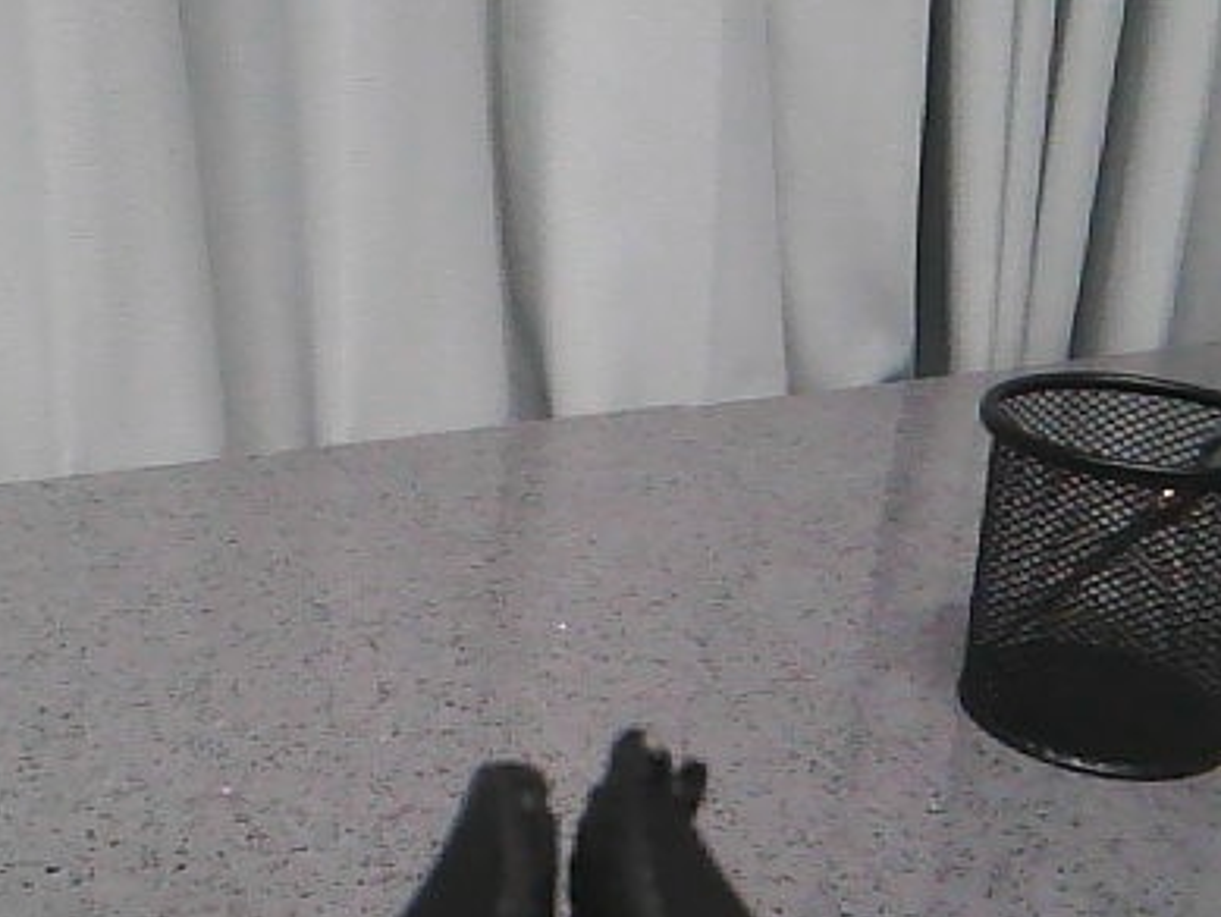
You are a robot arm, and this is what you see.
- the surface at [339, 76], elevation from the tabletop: 6.3in
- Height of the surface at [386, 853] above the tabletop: 0.0in
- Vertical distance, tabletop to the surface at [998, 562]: 2.1in
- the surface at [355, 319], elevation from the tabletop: 2.3in
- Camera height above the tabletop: 9.7in
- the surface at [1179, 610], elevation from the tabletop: 2.1in
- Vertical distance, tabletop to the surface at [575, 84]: 6.1in
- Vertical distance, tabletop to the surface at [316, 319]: 2.2in
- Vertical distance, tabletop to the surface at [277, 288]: 2.7in
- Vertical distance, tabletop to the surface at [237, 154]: 4.9in
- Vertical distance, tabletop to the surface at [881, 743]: 0.0in
